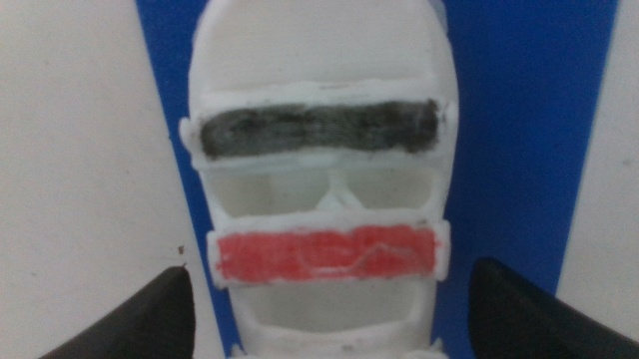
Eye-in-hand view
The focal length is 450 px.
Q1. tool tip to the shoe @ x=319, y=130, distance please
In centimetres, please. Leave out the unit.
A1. 5.1

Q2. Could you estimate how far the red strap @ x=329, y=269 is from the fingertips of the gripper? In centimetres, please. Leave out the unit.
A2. 3.0

